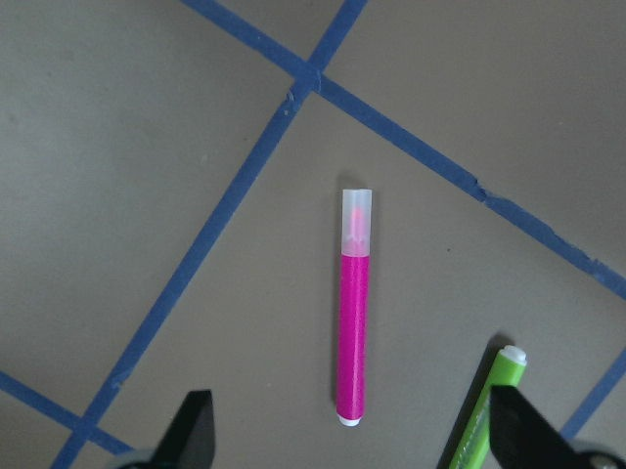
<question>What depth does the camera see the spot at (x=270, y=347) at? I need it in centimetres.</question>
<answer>Its depth is about 26.1 centimetres.</answer>
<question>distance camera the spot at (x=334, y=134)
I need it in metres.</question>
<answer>Depth: 0.244 metres.</answer>
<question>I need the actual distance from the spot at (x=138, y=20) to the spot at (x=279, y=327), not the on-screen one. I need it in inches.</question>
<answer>They're about 7.1 inches apart.</answer>
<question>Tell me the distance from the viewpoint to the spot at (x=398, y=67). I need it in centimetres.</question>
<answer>About 23.8 centimetres from the camera.</answer>
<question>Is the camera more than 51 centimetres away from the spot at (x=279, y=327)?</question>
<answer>No</answer>
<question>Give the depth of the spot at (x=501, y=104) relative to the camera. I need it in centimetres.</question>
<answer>Close to 24.1 centimetres.</answer>
